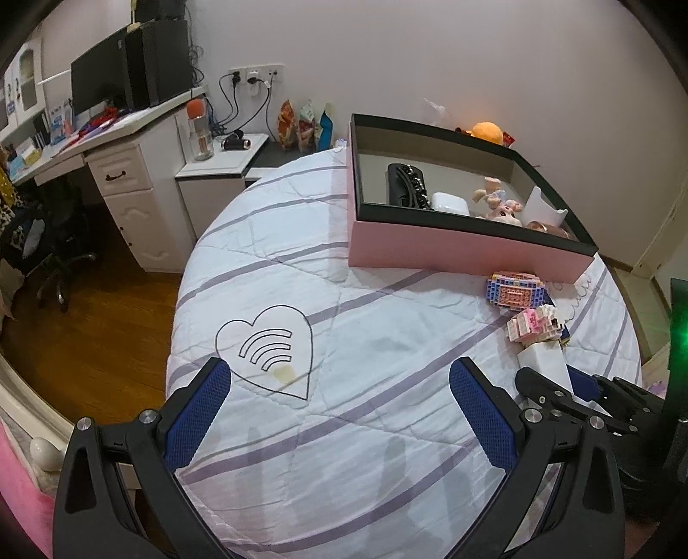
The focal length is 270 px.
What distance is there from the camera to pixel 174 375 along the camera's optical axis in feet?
0.475

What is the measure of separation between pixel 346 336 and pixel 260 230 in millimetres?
125

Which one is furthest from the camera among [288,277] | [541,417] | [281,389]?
[288,277]

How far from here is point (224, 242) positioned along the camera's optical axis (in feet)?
0.716

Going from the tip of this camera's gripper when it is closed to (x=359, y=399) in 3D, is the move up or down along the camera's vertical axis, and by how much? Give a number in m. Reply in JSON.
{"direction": "down", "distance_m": 0.034}

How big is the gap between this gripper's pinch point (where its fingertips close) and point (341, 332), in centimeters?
4.3

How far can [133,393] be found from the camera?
727 millimetres

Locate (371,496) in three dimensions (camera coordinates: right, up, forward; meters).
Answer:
(0.018, -0.115, 0.108)

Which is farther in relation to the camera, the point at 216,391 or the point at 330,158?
the point at 330,158

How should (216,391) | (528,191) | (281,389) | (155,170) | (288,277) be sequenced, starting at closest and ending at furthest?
(216,391)
(281,389)
(288,277)
(528,191)
(155,170)

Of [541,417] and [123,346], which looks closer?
[541,417]

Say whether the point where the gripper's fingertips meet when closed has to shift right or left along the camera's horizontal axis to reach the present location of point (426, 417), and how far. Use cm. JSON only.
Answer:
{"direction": "right", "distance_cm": 5.4}

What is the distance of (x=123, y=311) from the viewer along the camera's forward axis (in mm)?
939

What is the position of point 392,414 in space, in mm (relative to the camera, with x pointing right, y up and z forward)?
(32, -77, 140)

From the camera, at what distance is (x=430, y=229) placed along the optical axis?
0.605 ft

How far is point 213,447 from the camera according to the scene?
0.118m

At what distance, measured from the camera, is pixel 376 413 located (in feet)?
0.460

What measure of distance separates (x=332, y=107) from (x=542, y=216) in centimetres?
102.2

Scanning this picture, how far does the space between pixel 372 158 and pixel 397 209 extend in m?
0.203

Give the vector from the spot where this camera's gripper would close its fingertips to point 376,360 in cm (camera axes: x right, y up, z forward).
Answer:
(2.5, -1.4, 3.2)

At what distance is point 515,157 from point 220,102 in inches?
47.43

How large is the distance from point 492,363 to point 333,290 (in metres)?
0.132

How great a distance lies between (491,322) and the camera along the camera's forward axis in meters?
0.187

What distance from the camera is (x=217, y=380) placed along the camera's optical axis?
0.093 m

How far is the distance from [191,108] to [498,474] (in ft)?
3.806

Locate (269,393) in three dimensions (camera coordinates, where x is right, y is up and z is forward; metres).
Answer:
(-0.040, -0.065, 0.143)

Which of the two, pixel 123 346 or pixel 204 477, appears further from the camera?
pixel 123 346
